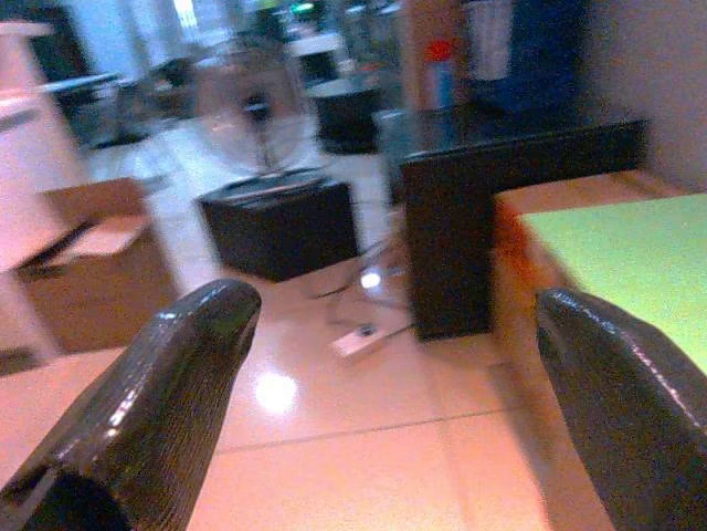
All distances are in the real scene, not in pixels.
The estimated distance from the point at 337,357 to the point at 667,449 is 107.2 cm.
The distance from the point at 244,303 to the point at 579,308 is 6.4 cm.
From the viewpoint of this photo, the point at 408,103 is 115.0 cm away.
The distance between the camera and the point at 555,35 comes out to 92.4 cm.
